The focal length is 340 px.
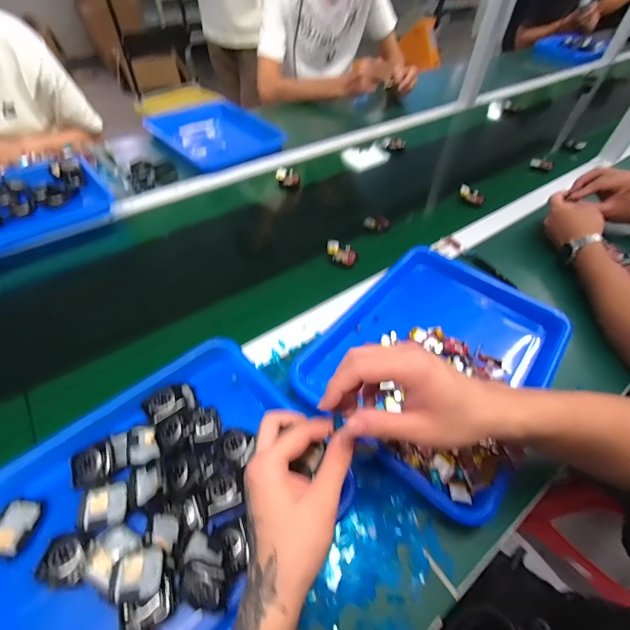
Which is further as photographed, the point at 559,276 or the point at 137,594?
the point at 559,276

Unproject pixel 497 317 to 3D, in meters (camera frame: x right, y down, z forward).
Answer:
(0.276, 0.004, 0.515)

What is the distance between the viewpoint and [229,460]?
348 mm

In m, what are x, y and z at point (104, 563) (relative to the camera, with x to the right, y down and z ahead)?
(-0.183, 0.216, 0.296)

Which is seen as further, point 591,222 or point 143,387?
point 591,222

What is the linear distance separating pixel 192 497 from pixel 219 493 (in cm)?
2.6

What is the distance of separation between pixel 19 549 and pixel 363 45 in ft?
4.791

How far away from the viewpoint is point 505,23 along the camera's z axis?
1.756 m

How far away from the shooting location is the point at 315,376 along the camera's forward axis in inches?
16.67

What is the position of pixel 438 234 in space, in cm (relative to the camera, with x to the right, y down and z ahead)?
(48.7, -31.6, 134.2)

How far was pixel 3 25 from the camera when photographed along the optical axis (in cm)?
73.6

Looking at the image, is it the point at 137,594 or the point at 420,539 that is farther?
the point at 420,539

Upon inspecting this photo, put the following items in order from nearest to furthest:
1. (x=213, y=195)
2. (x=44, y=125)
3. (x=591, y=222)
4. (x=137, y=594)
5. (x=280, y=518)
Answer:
(x=280, y=518), (x=137, y=594), (x=591, y=222), (x=44, y=125), (x=213, y=195)

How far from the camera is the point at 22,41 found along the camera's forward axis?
766 mm

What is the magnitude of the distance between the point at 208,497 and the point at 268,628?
0.140 metres

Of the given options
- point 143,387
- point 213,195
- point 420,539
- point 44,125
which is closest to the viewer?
point 420,539

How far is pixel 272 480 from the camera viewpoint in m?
0.240

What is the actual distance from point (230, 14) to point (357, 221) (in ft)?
2.789

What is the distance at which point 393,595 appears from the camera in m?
0.300

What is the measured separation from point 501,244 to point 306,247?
3.894 ft

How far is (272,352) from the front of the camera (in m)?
0.452

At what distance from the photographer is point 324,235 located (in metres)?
1.657

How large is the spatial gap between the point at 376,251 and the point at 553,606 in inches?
47.62
